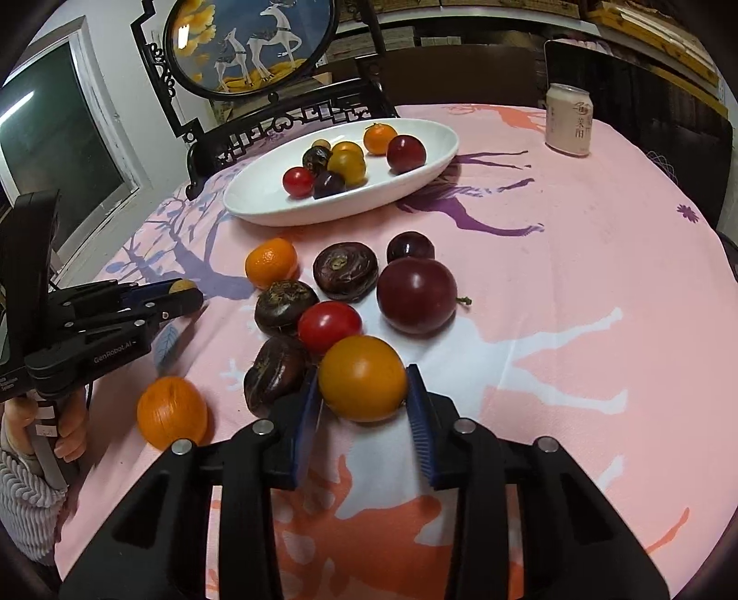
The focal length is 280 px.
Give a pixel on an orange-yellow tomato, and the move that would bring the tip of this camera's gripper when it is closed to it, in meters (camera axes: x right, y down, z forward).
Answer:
[362,378], offset (-0.002, -0.008, -0.025)

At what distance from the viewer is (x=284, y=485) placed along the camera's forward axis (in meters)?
0.063

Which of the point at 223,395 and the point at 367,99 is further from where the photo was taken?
the point at 367,99

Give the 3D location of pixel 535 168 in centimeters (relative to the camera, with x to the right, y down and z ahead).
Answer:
(17.8, -13.9, 23.4)

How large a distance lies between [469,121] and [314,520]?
19.88 inches

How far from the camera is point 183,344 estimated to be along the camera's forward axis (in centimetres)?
18.3

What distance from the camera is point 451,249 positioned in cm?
18.5

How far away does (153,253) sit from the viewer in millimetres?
317

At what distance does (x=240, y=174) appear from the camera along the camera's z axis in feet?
0.991

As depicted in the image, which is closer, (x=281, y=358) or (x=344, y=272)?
(x=281, y=358)

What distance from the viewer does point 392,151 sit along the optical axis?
0.784ft

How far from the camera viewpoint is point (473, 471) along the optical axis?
2.33 inches

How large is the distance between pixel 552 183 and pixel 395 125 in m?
0.220

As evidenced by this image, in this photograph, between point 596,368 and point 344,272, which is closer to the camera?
point 596,368

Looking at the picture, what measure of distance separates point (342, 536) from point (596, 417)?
12.5 centimetres

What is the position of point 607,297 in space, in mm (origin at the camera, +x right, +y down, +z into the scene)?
(148, -3, 126)

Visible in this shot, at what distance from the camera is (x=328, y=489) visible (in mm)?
104
